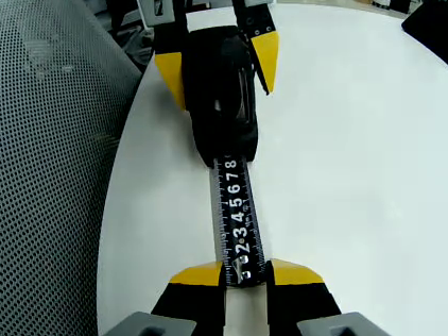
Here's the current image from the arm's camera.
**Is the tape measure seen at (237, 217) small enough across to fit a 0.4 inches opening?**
no

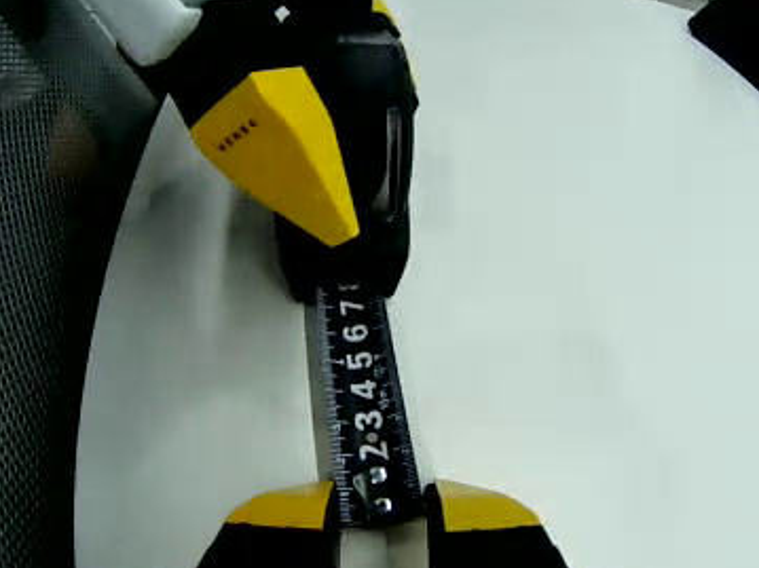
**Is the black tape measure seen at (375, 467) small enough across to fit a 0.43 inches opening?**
no

